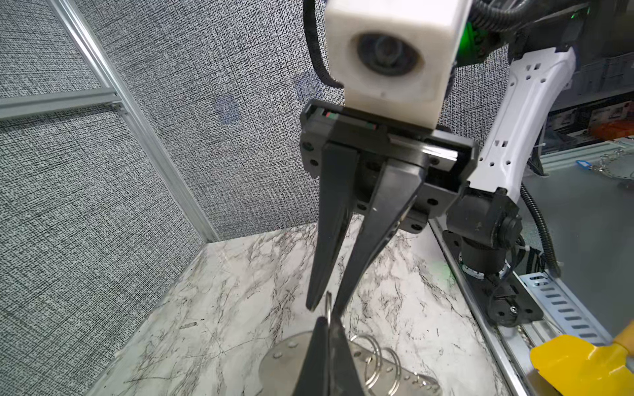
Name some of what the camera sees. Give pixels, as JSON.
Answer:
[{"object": "small metal ring", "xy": [329, 304]}, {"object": "keyring", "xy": [378, 368]}]

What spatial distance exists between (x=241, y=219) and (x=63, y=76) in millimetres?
524

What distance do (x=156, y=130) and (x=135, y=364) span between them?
0.56 meters

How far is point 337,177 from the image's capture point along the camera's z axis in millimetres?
115

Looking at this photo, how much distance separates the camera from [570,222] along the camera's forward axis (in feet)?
1.39

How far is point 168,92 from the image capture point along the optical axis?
602 millimetres

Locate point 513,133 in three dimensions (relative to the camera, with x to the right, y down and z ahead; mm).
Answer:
(254, -89, 302)

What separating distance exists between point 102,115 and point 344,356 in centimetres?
80.4

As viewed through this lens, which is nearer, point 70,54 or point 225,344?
point 225,344

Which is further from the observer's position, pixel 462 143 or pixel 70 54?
pixel 70 54

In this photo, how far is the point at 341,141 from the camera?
4.69 inches

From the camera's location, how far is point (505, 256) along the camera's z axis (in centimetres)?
35.8

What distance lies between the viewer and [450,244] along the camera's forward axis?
1.477 feet

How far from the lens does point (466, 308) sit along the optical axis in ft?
1.15

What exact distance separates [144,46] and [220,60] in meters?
0.19

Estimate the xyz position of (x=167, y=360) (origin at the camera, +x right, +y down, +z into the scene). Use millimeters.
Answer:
(-307, 284, 427)

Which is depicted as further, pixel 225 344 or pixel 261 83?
pixel 261 83

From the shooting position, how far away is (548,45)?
0.29m
